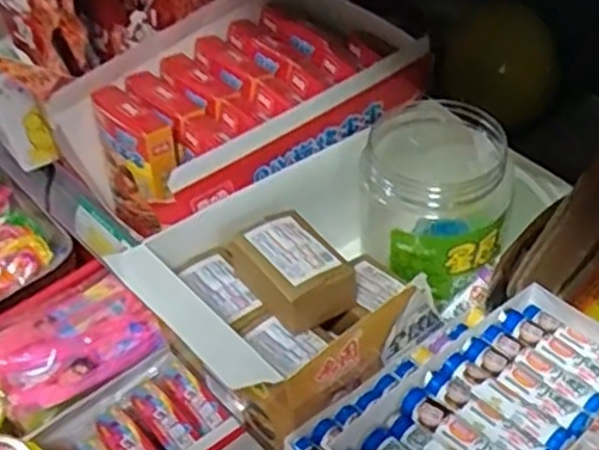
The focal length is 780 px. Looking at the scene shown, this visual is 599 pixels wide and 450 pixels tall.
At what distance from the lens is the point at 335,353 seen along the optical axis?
1.360ft

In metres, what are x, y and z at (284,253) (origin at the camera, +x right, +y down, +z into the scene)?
(-0.008, 0.017, 0.463)

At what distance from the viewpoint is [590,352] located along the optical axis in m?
0.42

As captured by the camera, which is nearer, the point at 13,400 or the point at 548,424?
the point at 548,424

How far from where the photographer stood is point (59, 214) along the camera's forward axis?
0.77 m

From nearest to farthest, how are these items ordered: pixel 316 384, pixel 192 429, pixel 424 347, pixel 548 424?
pixel 548 424
pixel 316 384
pixel 424 347
pixel 192 429

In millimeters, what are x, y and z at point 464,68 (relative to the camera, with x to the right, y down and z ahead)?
(147, -138, 700)

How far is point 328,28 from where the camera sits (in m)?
0.59

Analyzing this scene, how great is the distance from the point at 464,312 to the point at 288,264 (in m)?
0.13

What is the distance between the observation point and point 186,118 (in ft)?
1.78

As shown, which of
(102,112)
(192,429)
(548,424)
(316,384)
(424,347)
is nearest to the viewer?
(548,424)

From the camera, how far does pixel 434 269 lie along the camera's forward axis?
0.50m

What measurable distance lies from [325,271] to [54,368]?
11.93 inches

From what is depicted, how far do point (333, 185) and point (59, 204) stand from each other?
0.31 m

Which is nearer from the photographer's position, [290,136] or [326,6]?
[290,136]

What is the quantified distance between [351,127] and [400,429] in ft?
0.76

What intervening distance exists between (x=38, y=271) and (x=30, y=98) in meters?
0.18

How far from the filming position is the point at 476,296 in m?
0.50

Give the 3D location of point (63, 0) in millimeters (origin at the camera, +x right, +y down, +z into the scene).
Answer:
(-151, -144, 556)

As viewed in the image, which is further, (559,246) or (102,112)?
(102,112)

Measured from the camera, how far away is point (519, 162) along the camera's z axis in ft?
1.70

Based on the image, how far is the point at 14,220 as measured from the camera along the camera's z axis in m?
0.87

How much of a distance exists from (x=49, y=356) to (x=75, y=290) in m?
0.10
